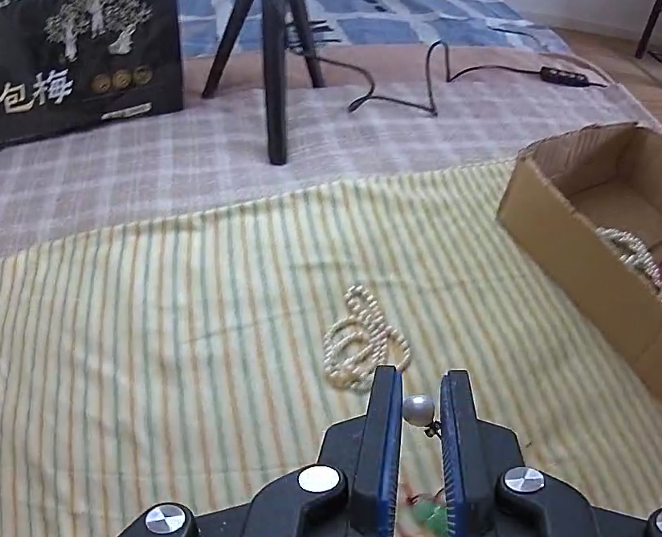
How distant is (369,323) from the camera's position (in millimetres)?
285

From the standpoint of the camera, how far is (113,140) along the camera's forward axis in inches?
15.65

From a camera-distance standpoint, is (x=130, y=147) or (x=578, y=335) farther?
(x=130, y=147)

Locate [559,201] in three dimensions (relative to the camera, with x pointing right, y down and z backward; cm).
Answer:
(13.7, -4.1, -27.4)

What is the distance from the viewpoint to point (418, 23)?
2.208 ft

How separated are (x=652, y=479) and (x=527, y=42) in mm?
680

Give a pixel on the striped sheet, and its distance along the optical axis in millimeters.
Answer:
(55, 394), 238 millimeters

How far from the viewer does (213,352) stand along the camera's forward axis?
266 millimetres

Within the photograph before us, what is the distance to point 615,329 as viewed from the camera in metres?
0.268

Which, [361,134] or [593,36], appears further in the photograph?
[593,36]

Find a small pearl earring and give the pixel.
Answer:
(418, 409)

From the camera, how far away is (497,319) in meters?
0.288

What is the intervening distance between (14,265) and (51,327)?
68 millimetres

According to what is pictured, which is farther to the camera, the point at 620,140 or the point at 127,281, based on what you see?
the point at 620,140

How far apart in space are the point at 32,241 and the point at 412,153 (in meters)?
0.312

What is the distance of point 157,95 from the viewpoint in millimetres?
416

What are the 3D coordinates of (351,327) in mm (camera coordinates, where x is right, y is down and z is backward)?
(11, 34, -285)

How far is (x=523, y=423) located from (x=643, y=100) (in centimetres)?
154.5

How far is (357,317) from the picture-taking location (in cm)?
28.8
